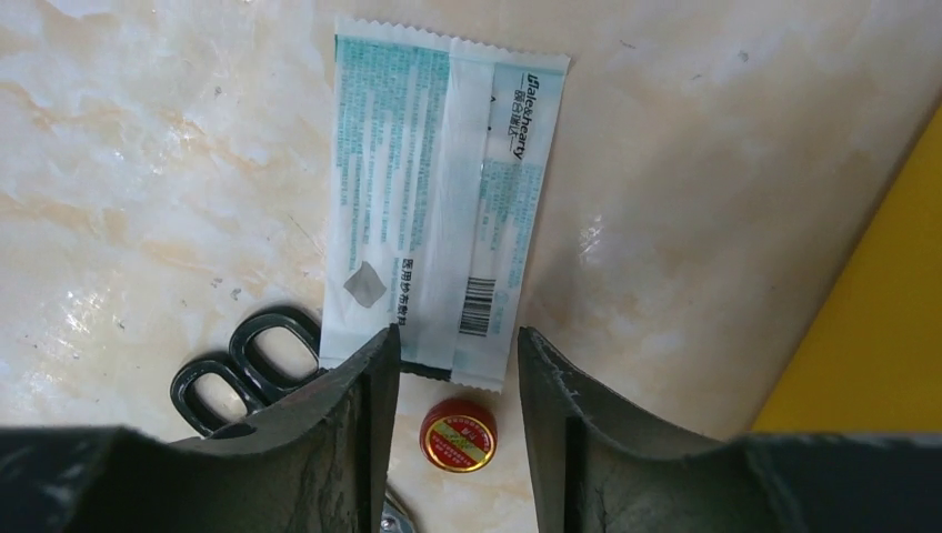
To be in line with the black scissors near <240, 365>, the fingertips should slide 7.3 cm to the left.
